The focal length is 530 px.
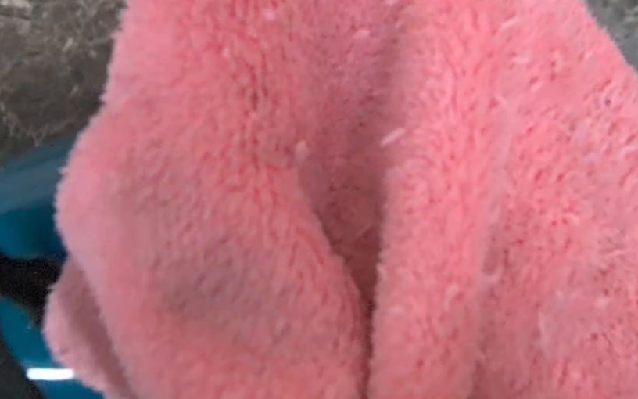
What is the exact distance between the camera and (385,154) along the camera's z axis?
83mm

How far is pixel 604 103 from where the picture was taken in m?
0.084

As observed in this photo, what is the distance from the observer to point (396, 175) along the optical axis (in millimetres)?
82

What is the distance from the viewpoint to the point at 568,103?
84 millimetres

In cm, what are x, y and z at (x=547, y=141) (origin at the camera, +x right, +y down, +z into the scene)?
(3.9, -0.9, 8.5)

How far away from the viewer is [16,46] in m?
0.168

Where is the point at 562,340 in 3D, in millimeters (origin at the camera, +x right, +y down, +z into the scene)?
(43, 23, 91)

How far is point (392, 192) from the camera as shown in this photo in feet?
0.270

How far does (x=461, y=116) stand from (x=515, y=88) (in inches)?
0.45

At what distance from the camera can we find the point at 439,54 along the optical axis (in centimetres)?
7.9

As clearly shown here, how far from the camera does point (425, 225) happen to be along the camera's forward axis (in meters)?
0.080

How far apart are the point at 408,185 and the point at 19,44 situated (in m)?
0.142

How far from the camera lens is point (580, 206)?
8.7 cm

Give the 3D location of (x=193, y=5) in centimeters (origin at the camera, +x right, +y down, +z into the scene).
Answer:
(-1.9, -2.8, 8.0)

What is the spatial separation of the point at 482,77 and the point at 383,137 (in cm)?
1.8
